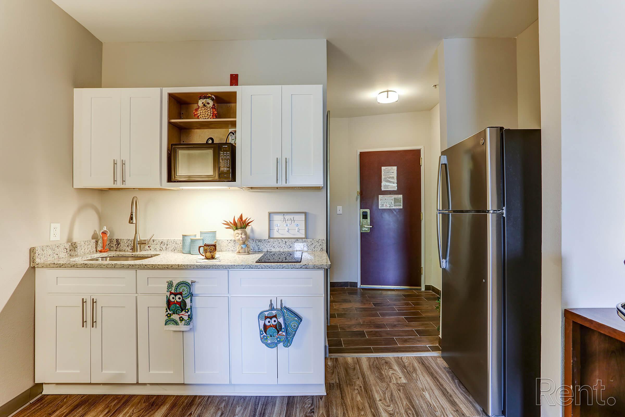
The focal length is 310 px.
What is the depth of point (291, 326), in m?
1.913
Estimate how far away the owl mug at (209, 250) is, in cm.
212.9
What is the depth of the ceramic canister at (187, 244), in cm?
243.6
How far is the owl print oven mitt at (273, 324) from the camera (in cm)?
189.5
